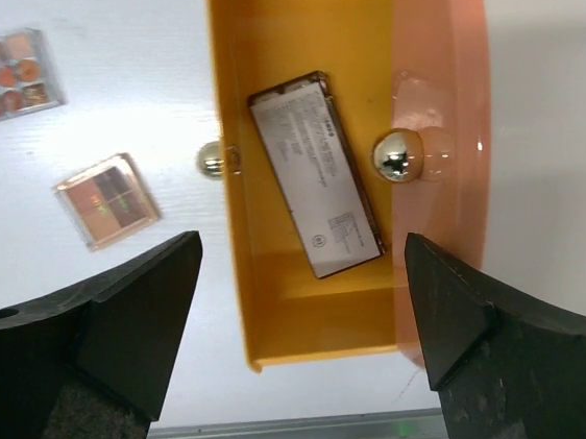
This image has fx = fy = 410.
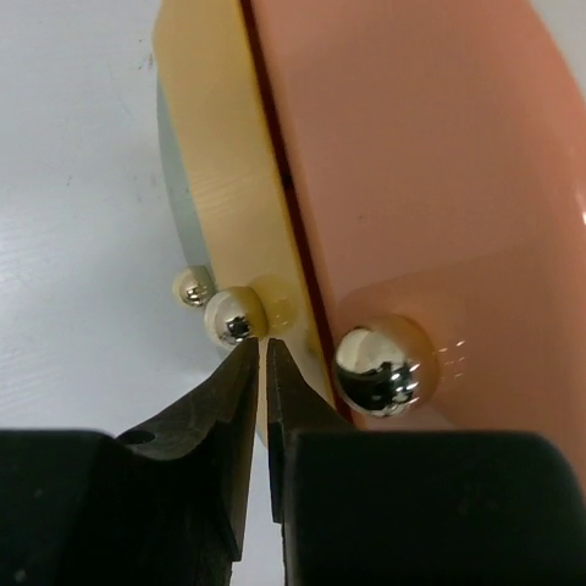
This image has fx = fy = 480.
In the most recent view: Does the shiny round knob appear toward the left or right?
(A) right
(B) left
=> A
